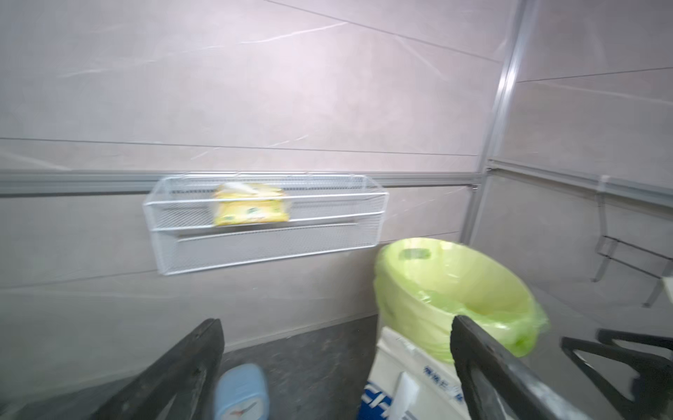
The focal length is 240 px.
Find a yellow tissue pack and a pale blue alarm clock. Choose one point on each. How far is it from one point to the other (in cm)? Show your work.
Yellow tissue pack: at (242, 212), depth ≈ 40.7 cm
Pale blue alarm clock: at (242, 394), depth ≈ 42.5 cm
Difference across the image ≈ 31.0 cm
Depth difference = 42.5 - 40.7 = 1.8 cm
Distance = √(difference across the image² + depth difference²) = √(31.0² + 1.8²) = 31.1 cm
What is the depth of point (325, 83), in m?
0.52
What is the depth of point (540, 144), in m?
0.64
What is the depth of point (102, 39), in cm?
37.9
